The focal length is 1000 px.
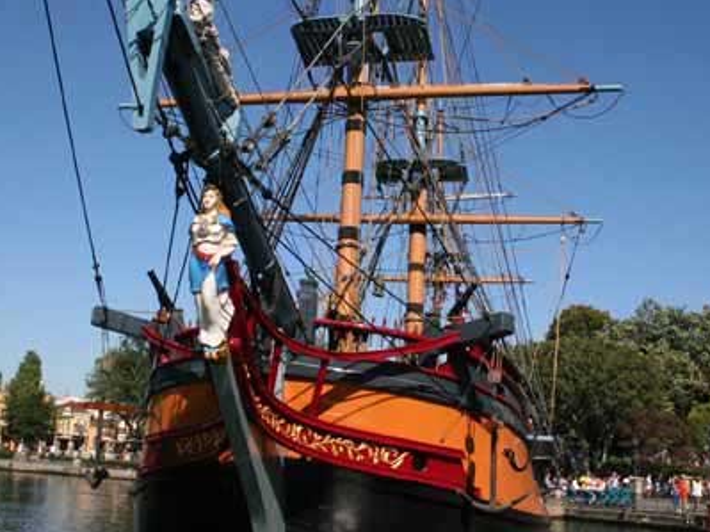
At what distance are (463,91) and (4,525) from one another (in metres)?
16.8

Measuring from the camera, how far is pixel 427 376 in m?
14.1

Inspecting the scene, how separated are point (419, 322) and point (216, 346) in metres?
13.8

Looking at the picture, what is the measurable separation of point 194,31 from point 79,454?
73290 millimetres

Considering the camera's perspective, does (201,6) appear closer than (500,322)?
Yes

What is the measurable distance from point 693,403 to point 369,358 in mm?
49747

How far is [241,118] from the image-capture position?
1241 centimetres

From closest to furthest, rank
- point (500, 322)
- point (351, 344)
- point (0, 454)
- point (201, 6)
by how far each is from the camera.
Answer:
point (201, 6) < point (500, 322) < point (351, 344) < point (0, 454)

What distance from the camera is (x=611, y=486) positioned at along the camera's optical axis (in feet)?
138

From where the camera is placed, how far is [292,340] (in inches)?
513

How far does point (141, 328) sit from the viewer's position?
612 inches

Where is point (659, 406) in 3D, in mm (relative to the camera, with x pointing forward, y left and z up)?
(50803, -15339, -7083)

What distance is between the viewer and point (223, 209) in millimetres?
11709

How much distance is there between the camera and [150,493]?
14962 mm

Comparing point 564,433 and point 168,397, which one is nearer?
point 168,397

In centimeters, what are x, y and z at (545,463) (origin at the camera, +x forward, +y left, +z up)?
(2553, -483, -501)

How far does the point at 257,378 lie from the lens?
12.6m

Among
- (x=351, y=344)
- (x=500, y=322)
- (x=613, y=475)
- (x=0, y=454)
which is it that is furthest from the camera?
(x=0, y=454)

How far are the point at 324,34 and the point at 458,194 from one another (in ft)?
47.6

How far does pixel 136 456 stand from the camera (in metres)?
71.7

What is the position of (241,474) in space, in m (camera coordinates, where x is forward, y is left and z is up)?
(12.74, 1.45, -2.65)

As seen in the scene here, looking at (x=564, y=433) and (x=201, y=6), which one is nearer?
(x=201, y=6)

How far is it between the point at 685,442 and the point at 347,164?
127 feet
